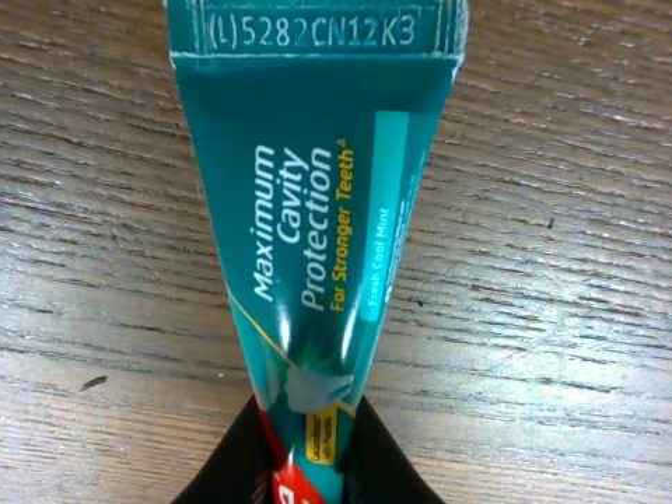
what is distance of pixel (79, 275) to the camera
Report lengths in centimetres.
approximately 7.8 centimetres
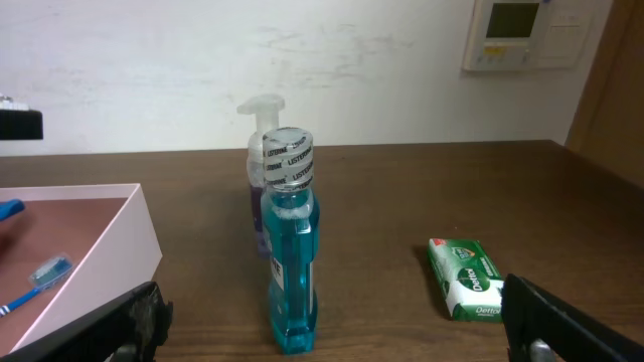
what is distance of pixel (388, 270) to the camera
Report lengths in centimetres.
approximately 34.3 centimetres
